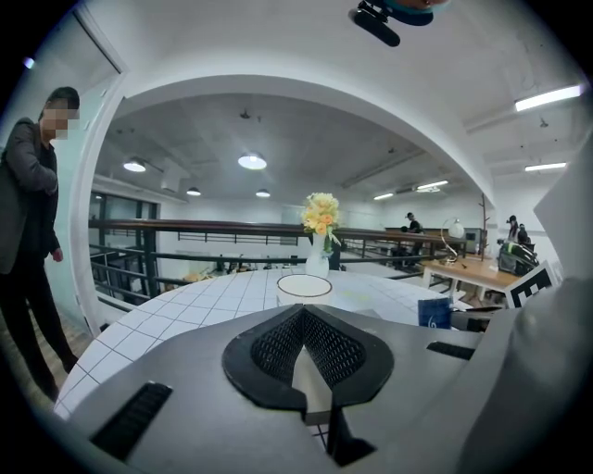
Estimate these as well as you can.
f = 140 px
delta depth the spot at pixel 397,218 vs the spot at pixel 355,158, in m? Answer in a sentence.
The depth of the spot at pixel 397,218 minus the depth of the spot at pixel 355,158 comes out to 1.58 metres.
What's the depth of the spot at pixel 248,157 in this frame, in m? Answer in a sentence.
By my estimate, the spot at pixel 248,157 is 2.10 metres from the camera.
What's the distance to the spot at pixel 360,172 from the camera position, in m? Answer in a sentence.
The spot at pixel 360,172 appears at a camera distance of 4.50 metres.
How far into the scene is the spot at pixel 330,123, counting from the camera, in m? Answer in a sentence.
The spot at pixel 330,123 has a depth from the camera of 2.41 metres.
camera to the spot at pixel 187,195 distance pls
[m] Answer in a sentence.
From where the picture was taken, the spot at pixel 187,195 is about 4.38 metres away.
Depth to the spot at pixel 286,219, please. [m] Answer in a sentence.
The spot at pixel 286,219 sits 5.58 metres from the camera.
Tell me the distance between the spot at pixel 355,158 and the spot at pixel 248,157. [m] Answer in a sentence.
Taking depth into account, the spot at pixel 355,158 and the spot at pixel 248,157 are 3.11 metres apart.
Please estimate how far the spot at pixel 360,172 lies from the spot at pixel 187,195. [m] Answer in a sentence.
The spot at pixel 360,172 and the spot at pixel 187,195 sit about 6.44 metres from each other.
